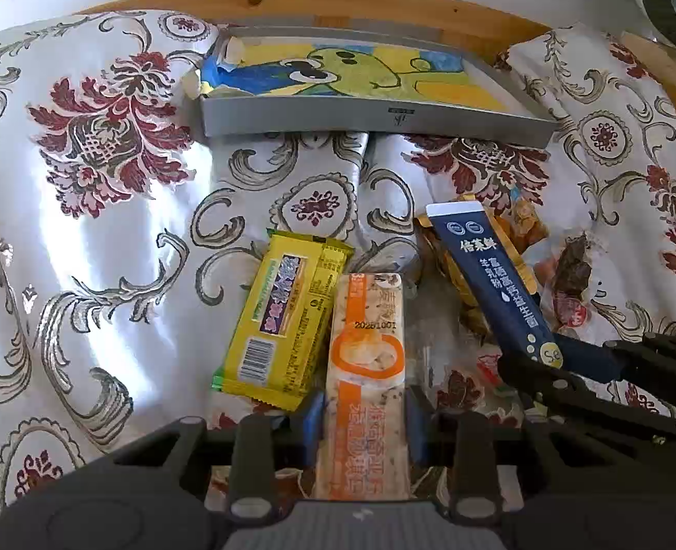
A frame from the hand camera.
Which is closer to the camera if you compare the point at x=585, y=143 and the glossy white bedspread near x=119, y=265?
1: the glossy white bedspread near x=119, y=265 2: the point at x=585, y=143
1: the glossy white bedspread near x=119, y=265
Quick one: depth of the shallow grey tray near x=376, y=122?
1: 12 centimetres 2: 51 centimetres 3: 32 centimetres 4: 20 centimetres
3: 32 centimetres
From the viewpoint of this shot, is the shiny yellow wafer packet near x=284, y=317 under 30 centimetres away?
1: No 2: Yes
2: Yes
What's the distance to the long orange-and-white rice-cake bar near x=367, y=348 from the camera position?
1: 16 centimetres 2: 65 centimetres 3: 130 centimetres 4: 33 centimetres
1: 16 centimetres
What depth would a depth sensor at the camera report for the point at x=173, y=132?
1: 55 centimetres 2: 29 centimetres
2: 29 centimetres
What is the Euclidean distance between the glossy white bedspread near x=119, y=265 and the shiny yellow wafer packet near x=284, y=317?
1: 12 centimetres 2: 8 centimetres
1: 12 centimetres
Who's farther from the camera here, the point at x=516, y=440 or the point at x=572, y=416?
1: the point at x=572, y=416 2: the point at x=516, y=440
1: the point at x=572, y=416
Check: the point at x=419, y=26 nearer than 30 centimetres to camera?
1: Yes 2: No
2: No
